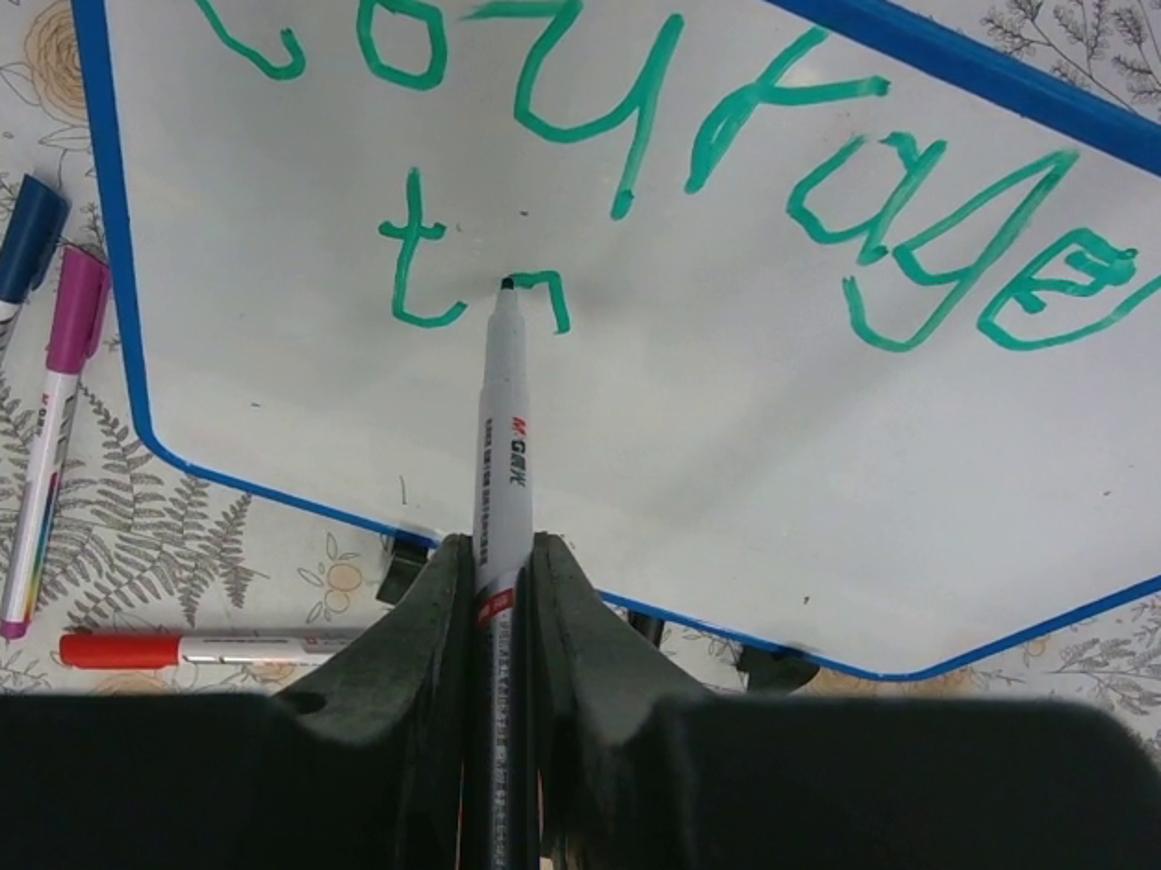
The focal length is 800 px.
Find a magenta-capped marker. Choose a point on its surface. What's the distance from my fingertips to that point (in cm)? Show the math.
Where the fingertips would meet: pixel (502, 553), depth ≈ 14.9 cm
Magenta-capped marker: pixel (86, 277), depth ≈ 26.8 cm
Forward = object depth - fingertip depth = 26.8 - 14.9 = 11.9 cm
Right of the fingertips ≈ -14.1 cm
Down from the fingertips ≈ -7.8 cm
Distance = √(forward² + right² + down²) = √(11.9² + (-14.1)² + (-7.8)²) = 20.0 cm
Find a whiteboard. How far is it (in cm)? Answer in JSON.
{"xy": [905, 381], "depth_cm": 18.4}
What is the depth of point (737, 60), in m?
0.132
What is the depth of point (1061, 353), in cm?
16.8
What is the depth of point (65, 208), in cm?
26.9
